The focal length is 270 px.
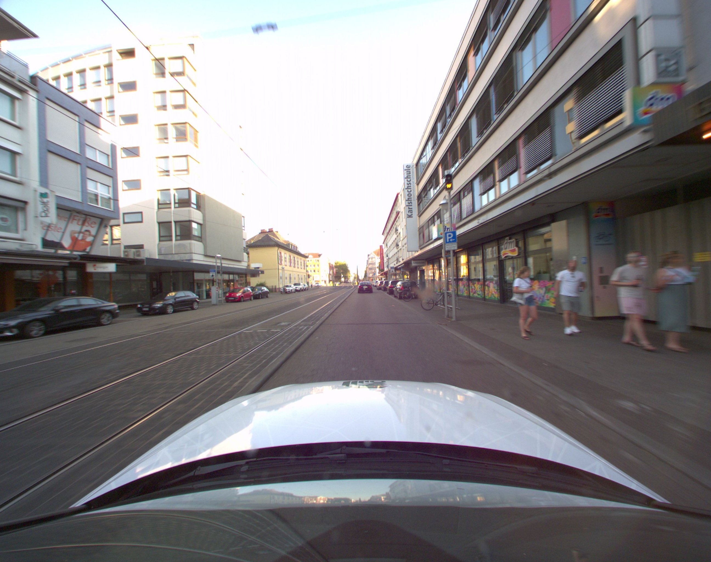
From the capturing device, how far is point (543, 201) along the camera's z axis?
7577 mm

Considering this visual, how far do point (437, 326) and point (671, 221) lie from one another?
6156 millimetres

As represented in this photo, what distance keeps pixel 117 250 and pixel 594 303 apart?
120ft

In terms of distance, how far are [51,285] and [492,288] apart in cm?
2547

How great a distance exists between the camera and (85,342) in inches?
339

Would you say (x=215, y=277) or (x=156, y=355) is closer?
(x=156, y=355)

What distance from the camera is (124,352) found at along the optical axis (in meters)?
6.41

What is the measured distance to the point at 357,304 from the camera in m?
18.1

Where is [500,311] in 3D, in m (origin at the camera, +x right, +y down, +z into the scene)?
(5.64, 1.27, 10.69)

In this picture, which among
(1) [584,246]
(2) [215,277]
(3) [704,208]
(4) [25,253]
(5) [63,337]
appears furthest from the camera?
(2) [215,277]

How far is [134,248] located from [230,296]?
11.5m

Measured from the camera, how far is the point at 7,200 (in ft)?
41.4

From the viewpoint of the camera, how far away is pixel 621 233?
7.57m

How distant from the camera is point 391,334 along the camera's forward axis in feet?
25.0

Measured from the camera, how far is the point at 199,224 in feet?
90.6

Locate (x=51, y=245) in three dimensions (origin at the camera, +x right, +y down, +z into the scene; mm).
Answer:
(-17924, -1932, 15428)

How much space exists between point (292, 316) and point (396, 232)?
40.2m

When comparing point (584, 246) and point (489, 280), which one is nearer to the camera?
point (584, 246)

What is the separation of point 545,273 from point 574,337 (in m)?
5.52

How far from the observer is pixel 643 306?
5186mm

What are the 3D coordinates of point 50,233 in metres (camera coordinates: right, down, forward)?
(-17.72, -2.56, 15.22)

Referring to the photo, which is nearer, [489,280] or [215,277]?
[489,280]

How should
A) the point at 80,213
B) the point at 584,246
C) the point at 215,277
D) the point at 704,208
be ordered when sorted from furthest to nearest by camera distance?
the point at 215,277, the point at 80,213, the point at 584,246, the point at 704,208
